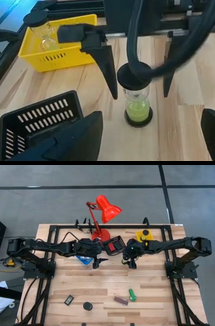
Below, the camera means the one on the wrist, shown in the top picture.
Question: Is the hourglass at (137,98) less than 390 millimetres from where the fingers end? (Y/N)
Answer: Y

